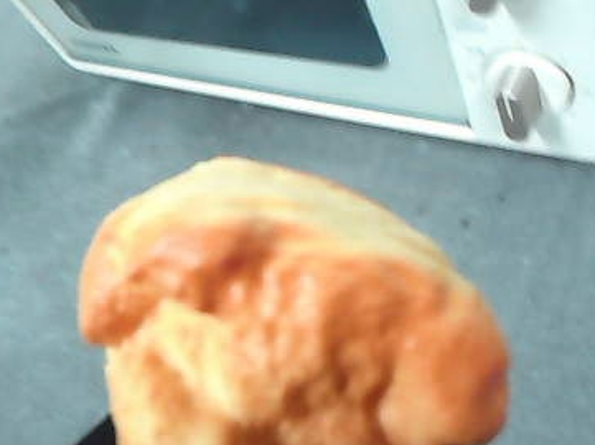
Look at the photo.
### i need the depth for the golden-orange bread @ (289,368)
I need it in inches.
3.0 in

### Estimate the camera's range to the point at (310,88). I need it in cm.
40.7 cm

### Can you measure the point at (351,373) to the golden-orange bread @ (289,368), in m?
0.007 m

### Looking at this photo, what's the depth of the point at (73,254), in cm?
46.4 cm

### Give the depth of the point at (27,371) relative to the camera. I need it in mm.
429 mm

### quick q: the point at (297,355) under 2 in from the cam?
Nope

